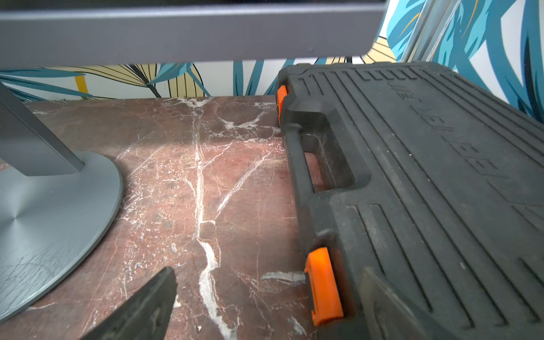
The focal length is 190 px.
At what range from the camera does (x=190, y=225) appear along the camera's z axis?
21.2cm

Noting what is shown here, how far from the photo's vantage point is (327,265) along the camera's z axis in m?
0.124

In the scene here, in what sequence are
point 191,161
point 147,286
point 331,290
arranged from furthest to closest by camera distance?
1. point 191,161
2. point 331,290
3. point 147,286

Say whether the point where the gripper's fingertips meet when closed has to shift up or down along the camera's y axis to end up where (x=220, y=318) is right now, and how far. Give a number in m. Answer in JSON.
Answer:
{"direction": "down", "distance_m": 0.067}

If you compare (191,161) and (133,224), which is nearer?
(133,224)

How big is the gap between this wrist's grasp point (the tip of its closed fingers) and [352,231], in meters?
0.063

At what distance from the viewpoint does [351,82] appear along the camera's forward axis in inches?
10.46

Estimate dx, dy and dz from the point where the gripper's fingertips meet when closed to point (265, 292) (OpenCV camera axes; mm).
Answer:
(-2, 54, 75)

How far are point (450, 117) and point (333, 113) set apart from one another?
0.129 meters

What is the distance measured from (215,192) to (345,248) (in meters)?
0.169

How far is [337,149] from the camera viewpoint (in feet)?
0.646

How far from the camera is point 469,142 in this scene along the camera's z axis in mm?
183

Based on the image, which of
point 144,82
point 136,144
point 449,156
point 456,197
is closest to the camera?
point 456,197

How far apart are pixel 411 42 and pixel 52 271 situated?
0.595 metres

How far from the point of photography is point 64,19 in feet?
0.206

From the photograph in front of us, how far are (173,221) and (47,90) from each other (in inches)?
18.21

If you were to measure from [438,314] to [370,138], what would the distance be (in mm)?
132

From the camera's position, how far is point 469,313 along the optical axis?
9.6 cm

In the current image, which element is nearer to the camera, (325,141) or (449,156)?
(449,156)

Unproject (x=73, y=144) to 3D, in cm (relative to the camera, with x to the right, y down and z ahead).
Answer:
(-30.5, -3.3, 29.9)

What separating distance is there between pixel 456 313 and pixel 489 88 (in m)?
0.326

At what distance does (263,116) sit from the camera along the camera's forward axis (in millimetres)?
349

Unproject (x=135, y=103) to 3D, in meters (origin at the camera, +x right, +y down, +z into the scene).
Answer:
(-0.262, -0.117, 0.380)

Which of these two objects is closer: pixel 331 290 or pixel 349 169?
pixel 331 290

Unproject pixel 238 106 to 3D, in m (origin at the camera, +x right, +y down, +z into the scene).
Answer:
(-0.056, -0.109, 0.370)

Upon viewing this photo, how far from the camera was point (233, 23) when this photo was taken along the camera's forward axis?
6.7 centimetres

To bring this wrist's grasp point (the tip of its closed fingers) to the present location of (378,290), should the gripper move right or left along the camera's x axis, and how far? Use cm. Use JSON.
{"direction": "right", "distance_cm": 4.7}
